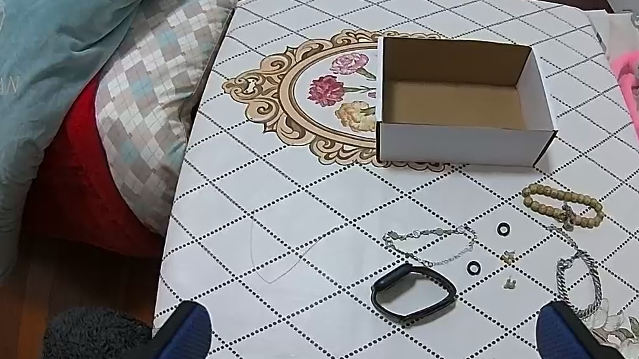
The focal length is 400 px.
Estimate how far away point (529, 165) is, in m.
0.411
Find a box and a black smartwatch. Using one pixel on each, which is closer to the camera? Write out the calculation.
Box: pixel (455, 100), depth: about 45.0 cm
Black smartwatch: pixel (387, 280), depth: about 35.2 cm
Compare the depths: 35.2 < 45.0
Closer: black smartwatch
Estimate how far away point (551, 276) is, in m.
0.359
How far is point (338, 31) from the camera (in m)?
0.507
